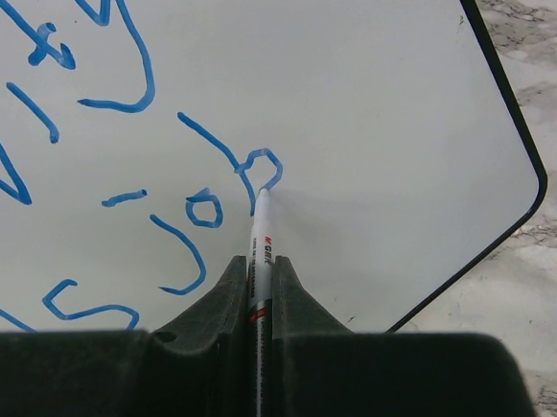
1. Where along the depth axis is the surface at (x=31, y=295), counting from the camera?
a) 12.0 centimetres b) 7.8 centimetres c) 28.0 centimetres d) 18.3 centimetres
d) 18.3 centimetres
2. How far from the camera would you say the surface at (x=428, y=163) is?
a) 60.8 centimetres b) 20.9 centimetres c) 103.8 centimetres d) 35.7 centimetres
b) 20.9 centimetres
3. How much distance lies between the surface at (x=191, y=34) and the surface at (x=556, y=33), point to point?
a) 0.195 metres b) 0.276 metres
b) 0.276 metres
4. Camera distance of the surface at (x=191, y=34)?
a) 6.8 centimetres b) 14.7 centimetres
b) 14.7 centimetres
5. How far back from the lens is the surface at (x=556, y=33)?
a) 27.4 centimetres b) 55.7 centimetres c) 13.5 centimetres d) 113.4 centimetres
a) 27.4 centimetres
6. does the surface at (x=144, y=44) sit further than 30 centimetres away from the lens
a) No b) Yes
a) No
